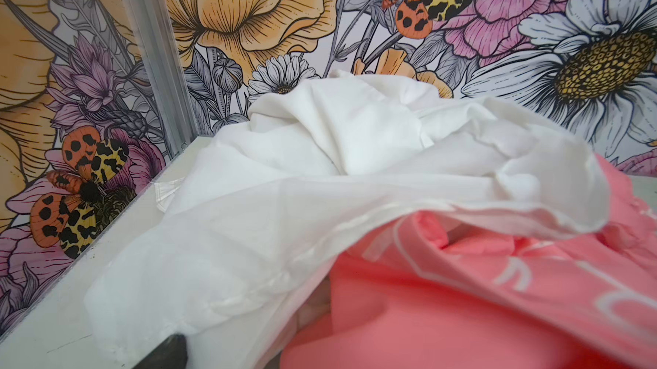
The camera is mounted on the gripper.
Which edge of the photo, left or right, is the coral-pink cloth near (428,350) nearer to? Right
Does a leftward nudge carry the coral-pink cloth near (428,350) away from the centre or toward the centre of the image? Toward the centre
